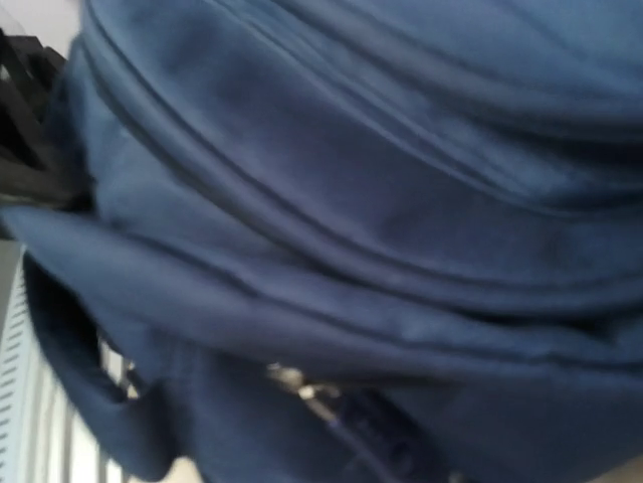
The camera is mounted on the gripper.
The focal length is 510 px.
> Depth of pixel (322, 227) from the viewer?
1) 0.05 m 2) 0.09 m
2
> Depth of pixel (383, 174) from the viewer?
1) 0.09 m 2) 0.18 m
1
> Depth of pixel (211, 53) from the viewer?
1) 0.11 m 2) 0.17 m 3) 0.44 m 4) 0.27 m
1
